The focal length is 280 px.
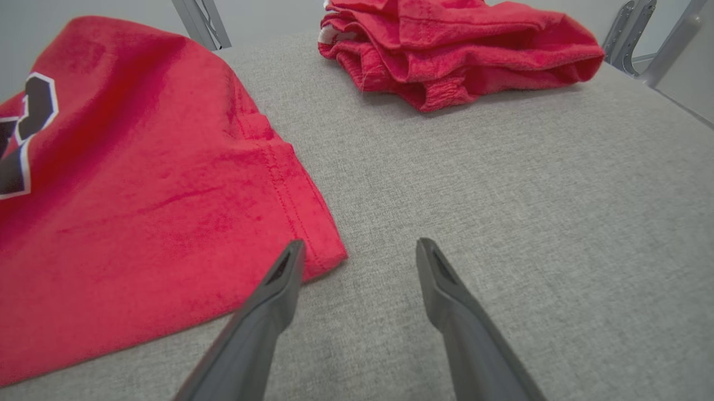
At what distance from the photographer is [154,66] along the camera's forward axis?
6.52 inches

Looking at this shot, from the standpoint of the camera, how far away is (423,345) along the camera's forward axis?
0.104 meters

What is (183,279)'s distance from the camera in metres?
0.116

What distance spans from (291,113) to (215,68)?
2.12 inches

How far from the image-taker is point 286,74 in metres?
0.224

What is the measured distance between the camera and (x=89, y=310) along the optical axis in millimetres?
111

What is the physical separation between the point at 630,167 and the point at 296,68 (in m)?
0.242

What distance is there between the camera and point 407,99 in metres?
0.179

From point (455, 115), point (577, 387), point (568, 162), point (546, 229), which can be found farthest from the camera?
point (455, 115)

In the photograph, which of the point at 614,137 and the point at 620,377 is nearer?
the point at 620,377

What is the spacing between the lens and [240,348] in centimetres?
6.4

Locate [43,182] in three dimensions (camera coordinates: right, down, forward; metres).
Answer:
(-0.162, -0.020, 0.136)

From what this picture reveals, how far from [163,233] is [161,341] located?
0.047m

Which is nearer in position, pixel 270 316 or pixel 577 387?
pixel 270 316

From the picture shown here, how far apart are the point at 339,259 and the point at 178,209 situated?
0.083 meters

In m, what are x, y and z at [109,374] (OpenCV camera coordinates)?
(-0.096, 0.059, 0.103)

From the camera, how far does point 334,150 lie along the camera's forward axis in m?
0.162

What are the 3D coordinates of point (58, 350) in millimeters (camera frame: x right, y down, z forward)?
(-120, 52, 105)

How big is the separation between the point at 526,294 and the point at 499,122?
111mm

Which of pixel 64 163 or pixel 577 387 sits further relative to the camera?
pixel 64 163

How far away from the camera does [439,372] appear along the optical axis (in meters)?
0.099

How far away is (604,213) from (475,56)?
0.351 feet

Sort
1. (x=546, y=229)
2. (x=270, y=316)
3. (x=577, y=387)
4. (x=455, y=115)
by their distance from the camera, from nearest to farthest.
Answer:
(x=270, y=316) → (x=577, y=387) → (x=546, y=229) → (x=455, y=115)
